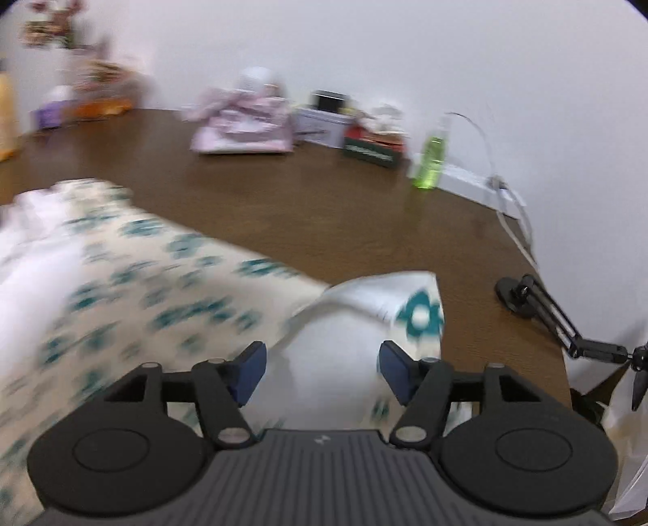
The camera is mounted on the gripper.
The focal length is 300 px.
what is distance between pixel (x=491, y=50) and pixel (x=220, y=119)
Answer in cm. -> 46.7 cm
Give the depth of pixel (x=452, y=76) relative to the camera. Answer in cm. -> 40.7 cm
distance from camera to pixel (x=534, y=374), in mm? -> 218 mm
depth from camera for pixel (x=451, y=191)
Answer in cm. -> 44.9 cm
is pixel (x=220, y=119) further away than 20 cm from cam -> yes
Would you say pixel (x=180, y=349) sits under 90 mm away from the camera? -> no
